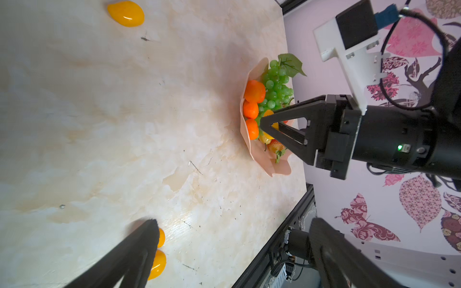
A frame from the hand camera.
L/R offset from the fingertips to the small orange fruit at x=255, y=91: 4.6 cm right
the small round orange tangerine at x=252, y=125 lateral position vs fingertips: 4.3 cm right
the fruit bowl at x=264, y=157 lateral displacement relative to the gripper: 8.1 cm right
the fruit bowl approach depth from the gripper tips: 26.9 cm
the small orange fruit at x=255, y=91 above/below tool axis (wrist cam): 2.1 cm up
